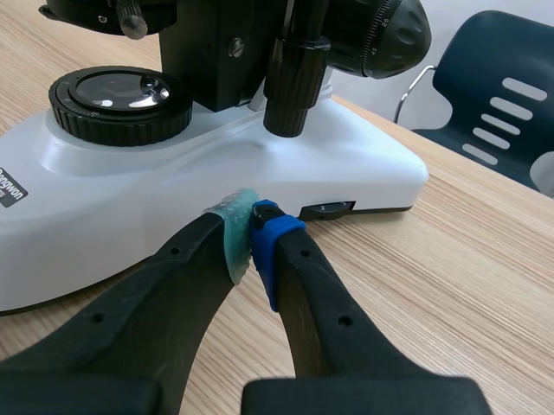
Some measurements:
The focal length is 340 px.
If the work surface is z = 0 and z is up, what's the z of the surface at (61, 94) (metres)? 0.085
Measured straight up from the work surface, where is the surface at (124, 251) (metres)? 0.029
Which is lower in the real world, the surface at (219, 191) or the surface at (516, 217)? surface at (516, 217)
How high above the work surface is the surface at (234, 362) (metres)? 0.000
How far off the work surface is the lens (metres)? 0.167
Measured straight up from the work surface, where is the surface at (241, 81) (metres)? 0.089
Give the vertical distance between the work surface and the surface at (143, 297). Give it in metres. 0.109
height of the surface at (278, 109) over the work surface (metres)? 0.094
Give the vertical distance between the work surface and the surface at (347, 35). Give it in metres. 0.121
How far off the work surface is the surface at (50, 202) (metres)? 0.058
